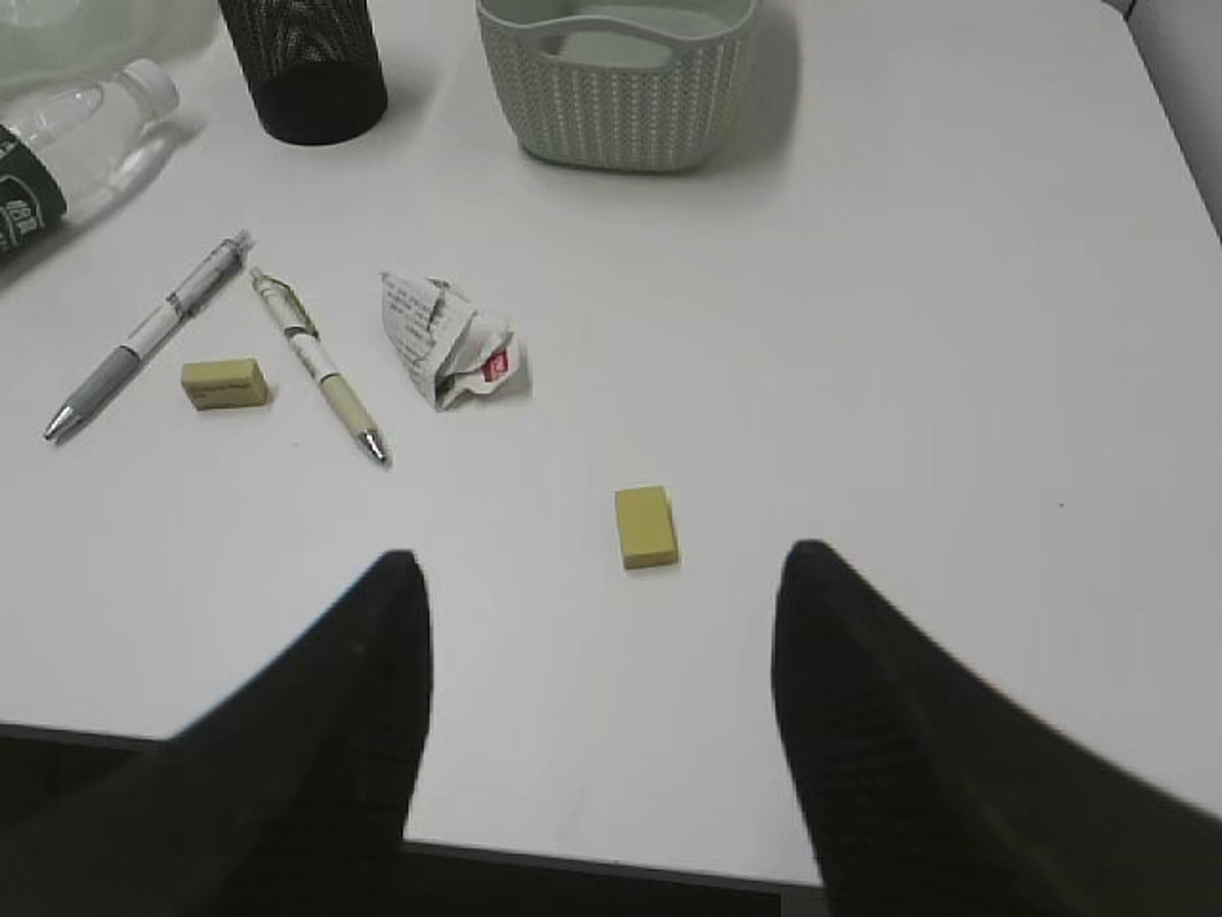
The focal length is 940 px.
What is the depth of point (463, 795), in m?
0.326
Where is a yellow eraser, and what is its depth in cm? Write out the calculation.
Pixel: (642, 511)
Edges: (641, 488), (651, 565)
Span in the image = sqrt((651 - 641)**2 + (565 - 488)**2) = 78 px
True span ~ 3.3 cm
Distance from the camera = focal length * true span / span in the image = 940 * 3.3 / 78 = 39.8 cm
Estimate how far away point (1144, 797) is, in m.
0.069
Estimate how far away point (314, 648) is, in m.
0.092
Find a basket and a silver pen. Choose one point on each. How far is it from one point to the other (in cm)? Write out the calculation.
Basket: at (631, 85), depth ~ 47.8 cm
Silver pen: at (226, 256), depth ~ 48.5 cm
Offset across the image ~ 22.5 cm
Depth offset = 48.5 - 47.8 = 0.7 cm
Total distance = sqrt(offset across the image**2 + depth offset**2) = sqrt(22.5**2 + 0.7**2) = 22.5 cm
